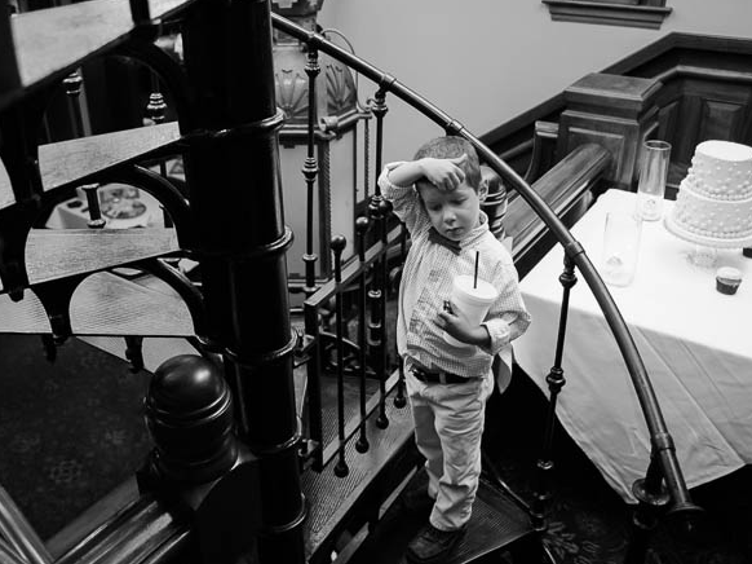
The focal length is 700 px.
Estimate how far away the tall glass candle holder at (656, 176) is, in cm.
232.0
